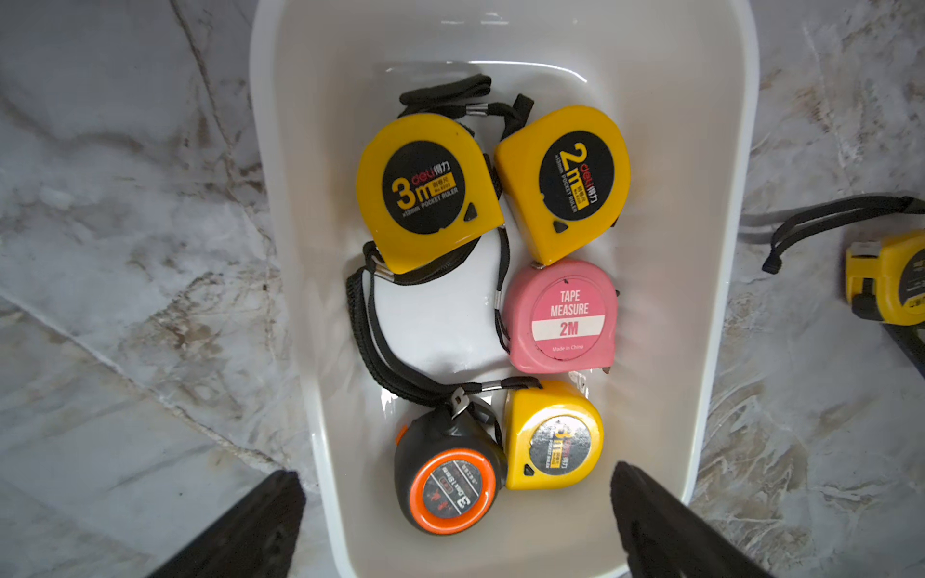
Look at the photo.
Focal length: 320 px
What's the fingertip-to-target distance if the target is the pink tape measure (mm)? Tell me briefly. 101 millimeters.
